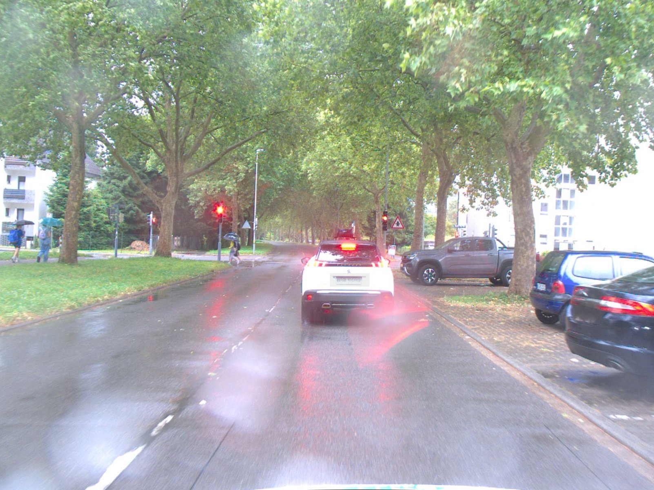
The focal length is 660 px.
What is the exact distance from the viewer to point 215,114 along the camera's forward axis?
118 feet

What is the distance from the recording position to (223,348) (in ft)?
31.4

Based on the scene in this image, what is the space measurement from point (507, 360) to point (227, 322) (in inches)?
225

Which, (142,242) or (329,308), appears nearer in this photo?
(329,308)

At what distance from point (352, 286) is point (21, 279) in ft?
35.4

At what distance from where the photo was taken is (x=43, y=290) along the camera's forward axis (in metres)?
15.4

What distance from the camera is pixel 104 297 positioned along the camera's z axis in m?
15.8

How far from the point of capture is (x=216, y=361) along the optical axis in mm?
8599

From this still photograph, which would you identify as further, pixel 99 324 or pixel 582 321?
pixel 99 324

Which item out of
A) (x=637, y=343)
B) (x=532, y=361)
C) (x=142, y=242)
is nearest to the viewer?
(x=637, y=343)

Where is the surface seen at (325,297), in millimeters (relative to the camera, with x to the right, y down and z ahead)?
(-17, 914, 12004)

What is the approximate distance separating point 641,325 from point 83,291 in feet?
42.9

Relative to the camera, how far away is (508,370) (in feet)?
26.7

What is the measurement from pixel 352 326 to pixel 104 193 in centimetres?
5793

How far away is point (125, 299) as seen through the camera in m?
16.8

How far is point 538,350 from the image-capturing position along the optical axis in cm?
958

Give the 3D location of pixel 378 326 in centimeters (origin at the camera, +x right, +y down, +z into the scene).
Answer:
(93, 142, 1194)

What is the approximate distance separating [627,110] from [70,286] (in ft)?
55.5

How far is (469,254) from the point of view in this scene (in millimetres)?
24837

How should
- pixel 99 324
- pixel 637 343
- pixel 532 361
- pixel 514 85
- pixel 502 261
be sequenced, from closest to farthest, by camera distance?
pixel 637 343
pixel 532 361
pixel 514 85
pixel 99 324
pixel 502 261

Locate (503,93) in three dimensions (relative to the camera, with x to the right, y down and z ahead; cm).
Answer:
(297, -242, 1094)

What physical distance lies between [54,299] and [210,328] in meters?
4.08

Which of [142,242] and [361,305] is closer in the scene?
[361,305]
